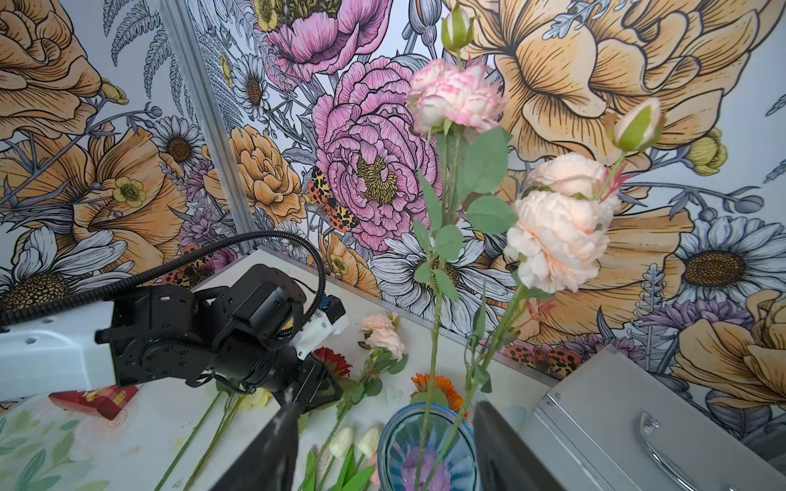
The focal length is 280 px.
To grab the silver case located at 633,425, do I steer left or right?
right
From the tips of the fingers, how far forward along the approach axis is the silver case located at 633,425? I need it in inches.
approximately 6.2 inches
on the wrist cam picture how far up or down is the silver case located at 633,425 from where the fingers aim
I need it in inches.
9.3 inches down
